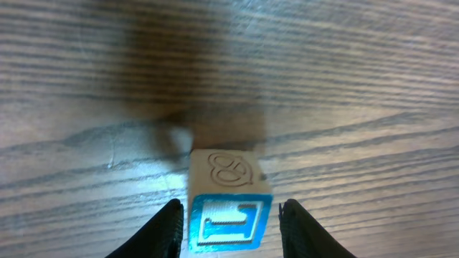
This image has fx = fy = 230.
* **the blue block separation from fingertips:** 0.010 meters.
